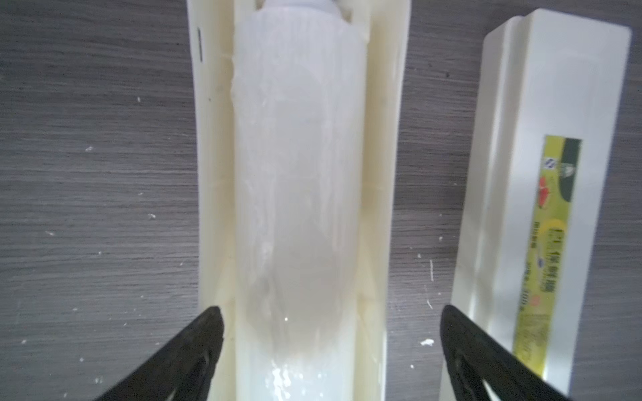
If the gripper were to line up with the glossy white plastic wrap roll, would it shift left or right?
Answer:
left
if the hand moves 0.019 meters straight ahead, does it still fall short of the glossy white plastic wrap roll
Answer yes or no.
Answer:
Yes
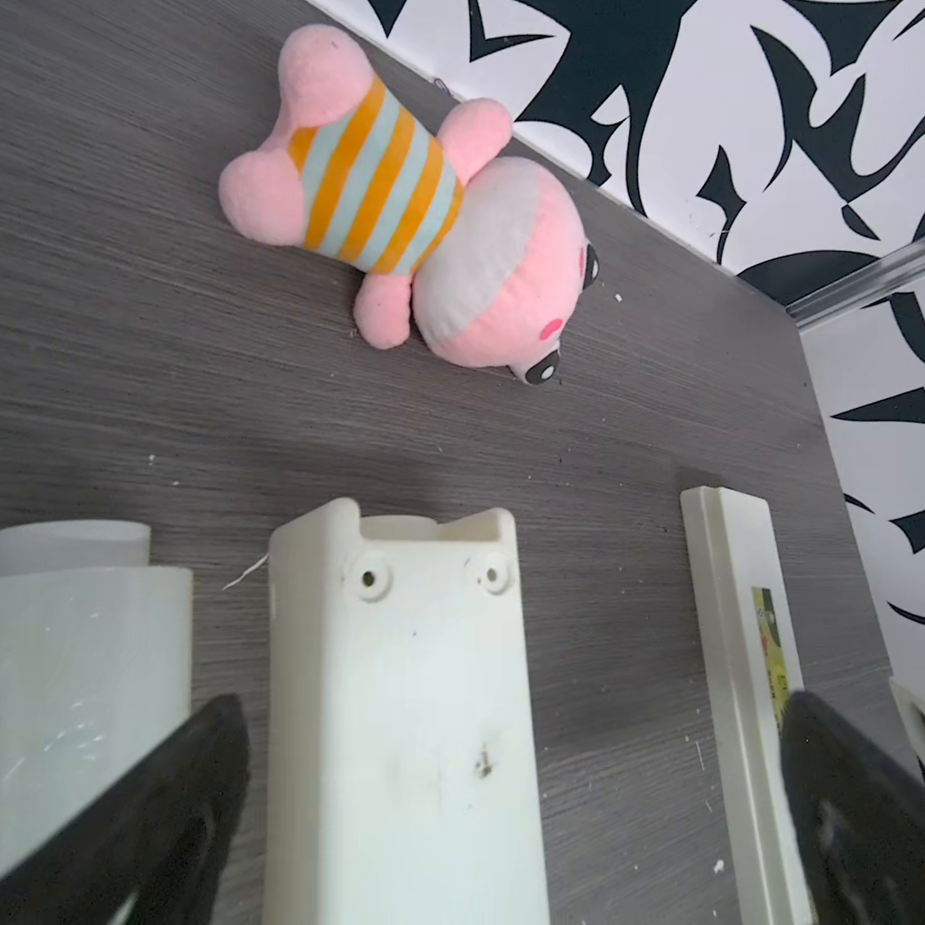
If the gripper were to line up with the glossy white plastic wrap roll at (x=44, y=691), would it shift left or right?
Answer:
left
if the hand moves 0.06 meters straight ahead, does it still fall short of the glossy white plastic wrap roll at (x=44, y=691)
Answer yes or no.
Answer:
No
